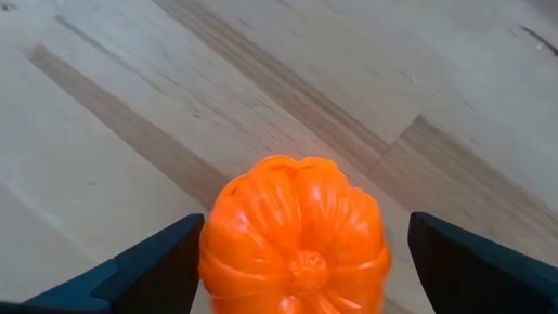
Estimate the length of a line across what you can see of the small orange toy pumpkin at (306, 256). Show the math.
Actual size ≈ 5.2 cm
Edges: (199, 256), (391, 256)
Size in pixels = 391 − 199 = 192 px
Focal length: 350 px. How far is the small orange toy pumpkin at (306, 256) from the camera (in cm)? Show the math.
Distance from the camera = focal length × actual size ÷ size in pixels = 350 × 5.2 ÷ 192 = 9.5 cm
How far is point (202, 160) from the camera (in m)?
0.122
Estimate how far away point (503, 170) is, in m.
0.113
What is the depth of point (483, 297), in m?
0.073
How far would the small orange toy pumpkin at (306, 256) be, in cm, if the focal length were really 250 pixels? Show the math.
Distance from the camera = focal length × actual size ÷ size in pixels = 250 × 5.2 ÷ 192 = 6.8 cm
